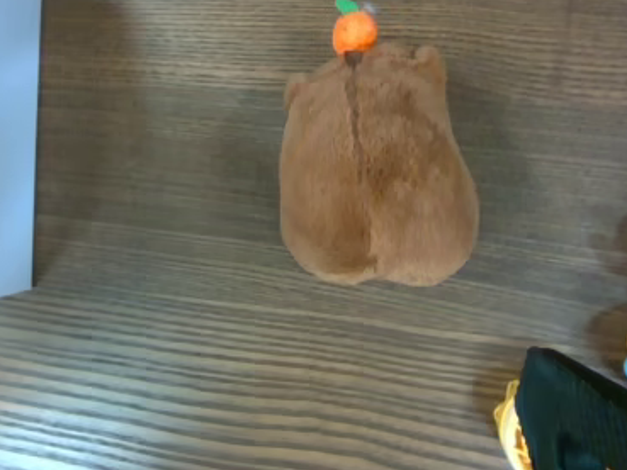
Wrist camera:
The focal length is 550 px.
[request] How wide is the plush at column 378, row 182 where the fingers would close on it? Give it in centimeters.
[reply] Approximately 7.4 centimeters.
